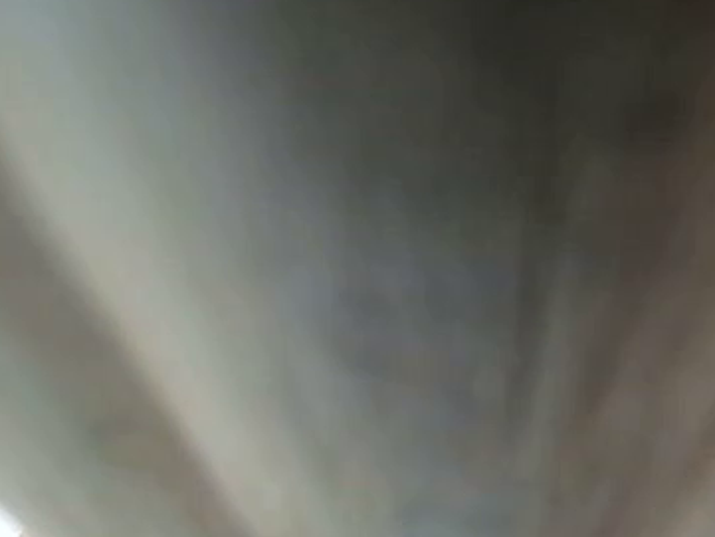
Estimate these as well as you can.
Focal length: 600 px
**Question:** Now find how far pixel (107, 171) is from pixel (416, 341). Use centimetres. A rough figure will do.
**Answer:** They're about 3 centimeters apart.

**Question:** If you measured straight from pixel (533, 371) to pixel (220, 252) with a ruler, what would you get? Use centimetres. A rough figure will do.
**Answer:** Roughly 3 centimeters.

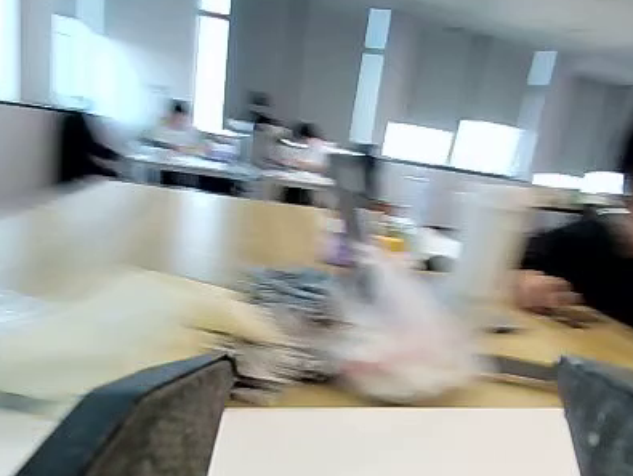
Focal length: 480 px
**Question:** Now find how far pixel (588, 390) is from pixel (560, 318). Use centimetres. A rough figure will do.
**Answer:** They're about 82 centimeters apart.

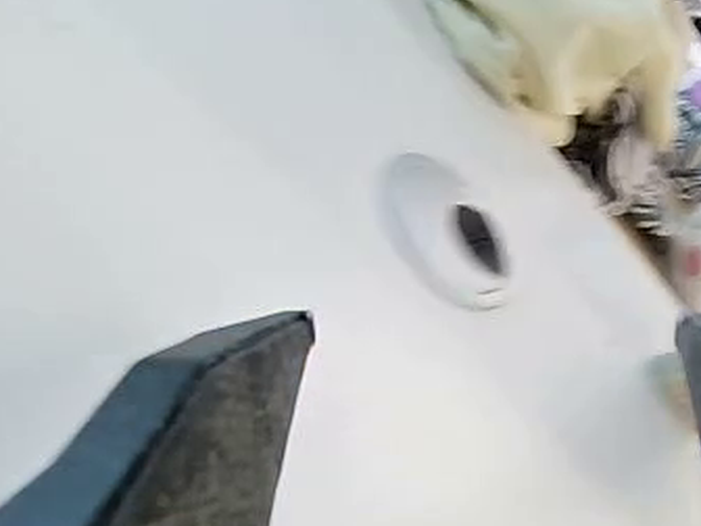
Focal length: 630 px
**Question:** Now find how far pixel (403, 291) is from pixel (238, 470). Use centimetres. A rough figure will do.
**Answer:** They're about 11 centimeters apart.

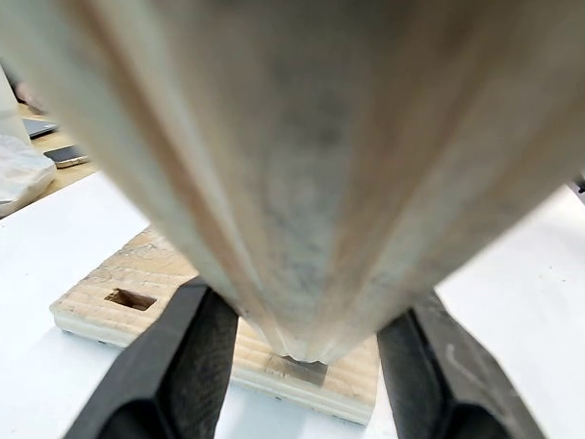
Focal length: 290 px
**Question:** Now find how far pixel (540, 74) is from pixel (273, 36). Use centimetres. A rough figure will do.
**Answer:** They're about 3 centimeters apart.

